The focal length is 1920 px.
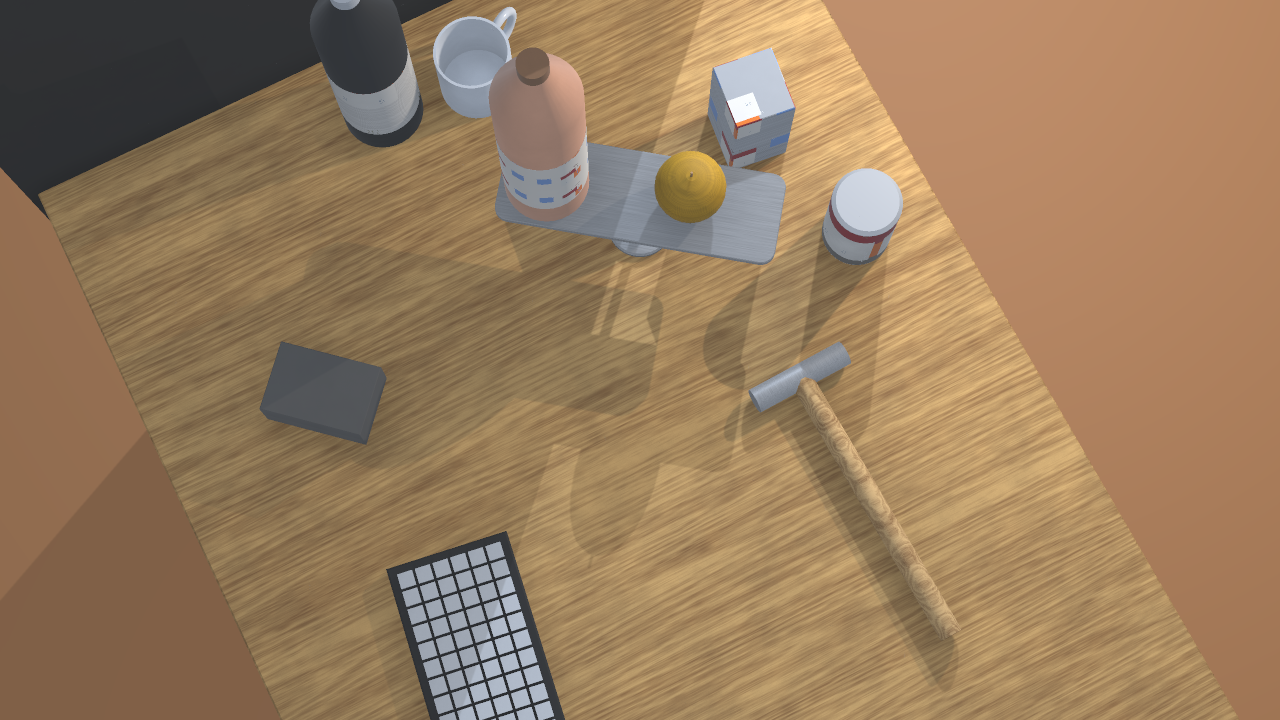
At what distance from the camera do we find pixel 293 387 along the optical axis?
1988mm

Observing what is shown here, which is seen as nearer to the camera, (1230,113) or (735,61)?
(735,61)

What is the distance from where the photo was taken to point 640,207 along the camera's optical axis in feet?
6.501

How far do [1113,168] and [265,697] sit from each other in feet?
5.050

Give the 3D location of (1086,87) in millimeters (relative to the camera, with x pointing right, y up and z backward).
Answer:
(713, 435, -3061)

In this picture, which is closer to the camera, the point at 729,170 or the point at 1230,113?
the point at 729,170

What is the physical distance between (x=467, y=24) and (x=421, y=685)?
0.702m

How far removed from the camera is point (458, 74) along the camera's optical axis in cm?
212.2

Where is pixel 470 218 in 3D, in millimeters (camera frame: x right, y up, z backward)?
(-184, 154, -2086)

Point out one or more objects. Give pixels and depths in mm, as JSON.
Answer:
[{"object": "can", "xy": [861, 216], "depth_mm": 1973}, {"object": "hammer", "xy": [856, 473], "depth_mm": 1994}]

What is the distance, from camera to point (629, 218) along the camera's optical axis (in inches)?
77.90

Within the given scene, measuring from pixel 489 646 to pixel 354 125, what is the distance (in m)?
0.575

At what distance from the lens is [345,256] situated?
2074mm

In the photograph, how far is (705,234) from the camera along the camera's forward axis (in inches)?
77.75

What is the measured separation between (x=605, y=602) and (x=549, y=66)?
0.591m

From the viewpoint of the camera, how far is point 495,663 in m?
1.952

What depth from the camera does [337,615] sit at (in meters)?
1.980

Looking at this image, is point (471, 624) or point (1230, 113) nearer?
point (471, 624)
